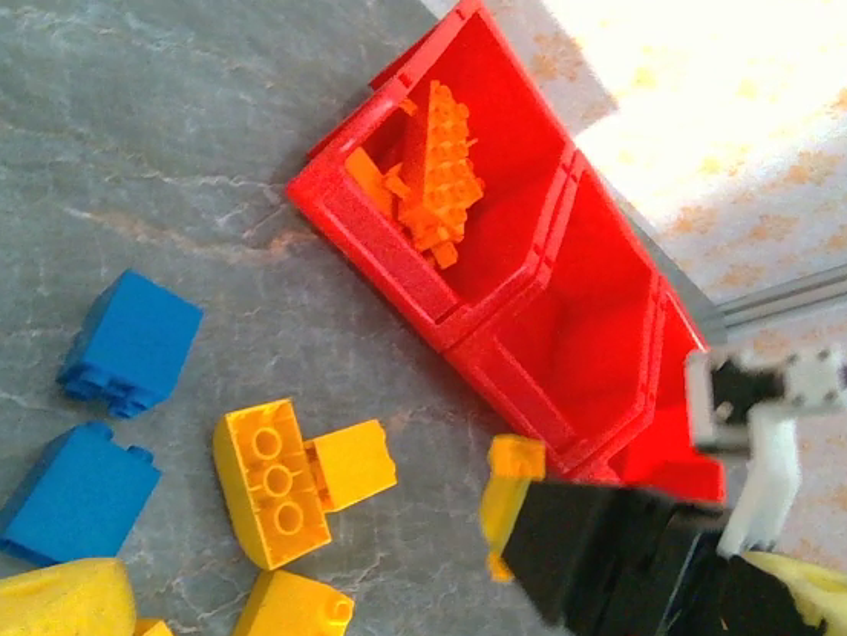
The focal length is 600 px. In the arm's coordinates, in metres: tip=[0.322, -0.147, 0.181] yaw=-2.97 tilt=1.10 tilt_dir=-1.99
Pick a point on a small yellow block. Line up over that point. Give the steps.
Small yellow block: pixel (291, 626)
Going straight down, the gripper lands at: (63, 599)
Offset right in the image ≈ 0.077 m
Offset up in the image ≈ -0.009 m
Image right, in the arm's axes = (cos(yaw), sin(yaw)) = (cos(-2.97), sin(-2.97)) = (-0.985, -0.171)
Image up, in the arm's axes = (-sin(yaw), cos(yaw)) = (0.171, -0.985)
Move = offset right × image right + offset up × image up = 0.077 × (-0.985, -0.171) + (-0.009) × (0.171, -0.985) = (-0.077, -0.004) m
Goal = tip + move = (0.322, -0.147) + (-0.077, -0.004) = (0.245, -0.151) m
Distance to move = √((-0.077)² + (-0.004)²) = 0.077 m
Lined up before moving (within 0.02 m)? 0.077 ≥ 0.02, so no
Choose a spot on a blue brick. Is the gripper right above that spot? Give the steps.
Blue brick: pixel (124, 360)
Going straight down, the gripper lands at: (63, 599)
Offset right in the image ≈ -0.005 m (measured parallel to the ground, though from here the point appears right of the landing spot)
Offset up in the image ≈ 0.077 m
Image right, in the arm's axes = (cos(yaw), sin(yaw)) = (cos(-2.97), sin(-2.97)) = (-0.985, -0.171)
Image up, in the arm's axes = (-sin(yaw), cos(yaw)) = (0.171, -0.985)
Move = offset right × image right + offset up × image up = -0.005 × (-0.985, -0.171) + 0.077 × (0.171, -0.985) = (0.018, -0.075) m
Goal = tip + move = (0.322, -0.147) + (0.018, -0.075) = (0.340, -0.222) m
Distance to move = √(0.018² + (-0.075)²) = 0.077 m
Lined up (within 0.02 m)? 0.077 ≥ 0.02, so no
